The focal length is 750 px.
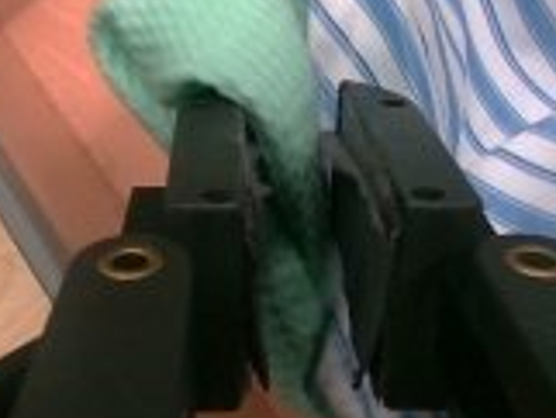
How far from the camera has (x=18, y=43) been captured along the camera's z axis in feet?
0.806

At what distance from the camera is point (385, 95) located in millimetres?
104

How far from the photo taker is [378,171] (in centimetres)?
8.9

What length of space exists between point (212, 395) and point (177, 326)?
24 mm

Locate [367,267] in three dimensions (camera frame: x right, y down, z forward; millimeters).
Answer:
(10, 7, 88)

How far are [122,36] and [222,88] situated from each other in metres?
0.019

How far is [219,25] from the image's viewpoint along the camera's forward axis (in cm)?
10.7

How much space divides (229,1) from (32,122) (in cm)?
10.7

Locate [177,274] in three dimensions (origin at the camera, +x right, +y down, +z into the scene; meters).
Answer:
(-0.010, 0.006, 0.073)

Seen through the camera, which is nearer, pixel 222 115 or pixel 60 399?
pixel 60 399

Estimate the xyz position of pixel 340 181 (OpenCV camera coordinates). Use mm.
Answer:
(8, -4, 99)

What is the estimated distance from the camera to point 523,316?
66 mm

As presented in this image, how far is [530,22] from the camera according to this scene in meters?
0.125

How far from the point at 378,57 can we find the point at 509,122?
0.022 metres

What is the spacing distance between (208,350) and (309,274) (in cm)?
3.0

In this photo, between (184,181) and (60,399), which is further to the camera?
(184,181)

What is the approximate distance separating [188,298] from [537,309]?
0.102 ft

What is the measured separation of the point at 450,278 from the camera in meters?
0.079

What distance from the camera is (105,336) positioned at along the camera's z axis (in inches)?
2.55

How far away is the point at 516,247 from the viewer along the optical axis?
0.250 feet
